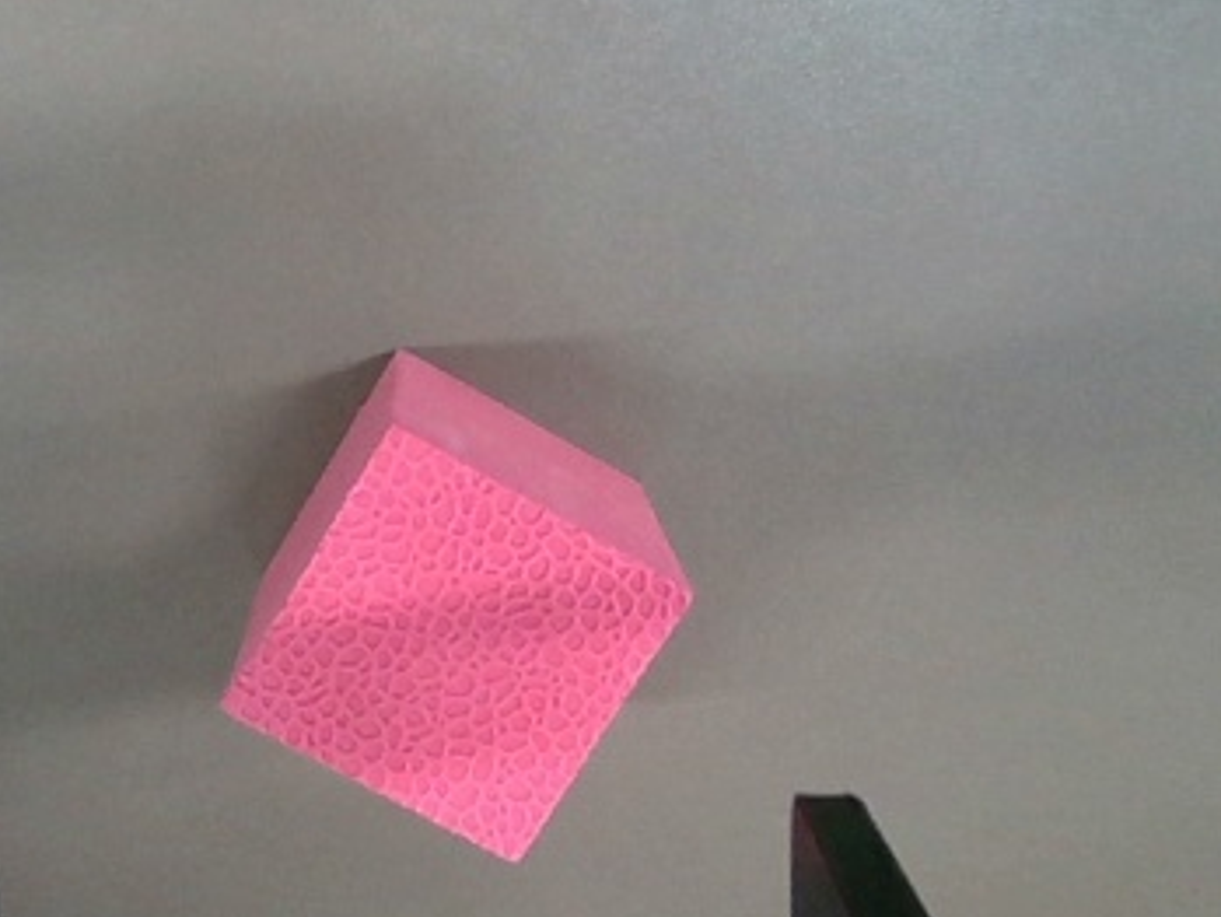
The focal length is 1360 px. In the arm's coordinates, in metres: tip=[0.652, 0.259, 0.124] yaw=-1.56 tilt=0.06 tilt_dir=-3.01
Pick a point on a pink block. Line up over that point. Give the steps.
Pink block: pixel (470, 589)
Where the gripper would land: (413, 614)
Gap right in the picture ≈ 0.010 m
Gap up in the picture ≈ 0.005 m
Picture right, in the arm's axes = (cos(yaw), sin(yaw)) = (cos(-1.56), sin(-1.56)) = (0.011, -1.000)
Picture up, in the arm's axes = (-sin(yaw), cos(yaw)) = (1.000, 0.011)
Move = gap right * picture right + gap up * picture up = 0.010 * (0.011, -1.000) + 0.005 * (1.000, 0.011) = (0.005, -0.010) m
Goal = tip + move = (0.652, 0.259) + (0.005, -0.010) = (0.657, 0.249) m
Length of the move = sqrt(0.005^2 + (-0.010)^2) = 0.011 m
Already lined up (within 0.02 m)? 0.011 < 0.02, so yes
